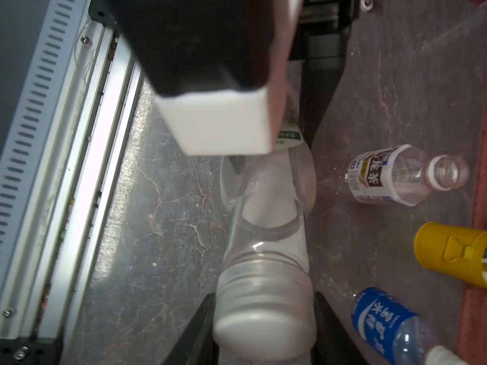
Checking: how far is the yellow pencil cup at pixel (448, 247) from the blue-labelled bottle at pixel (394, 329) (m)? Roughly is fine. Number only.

0.23

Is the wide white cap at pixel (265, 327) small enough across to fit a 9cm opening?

yes

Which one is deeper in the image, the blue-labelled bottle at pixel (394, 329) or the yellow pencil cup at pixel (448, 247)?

yellow pencil cup

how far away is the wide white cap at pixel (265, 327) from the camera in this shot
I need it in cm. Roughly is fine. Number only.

7

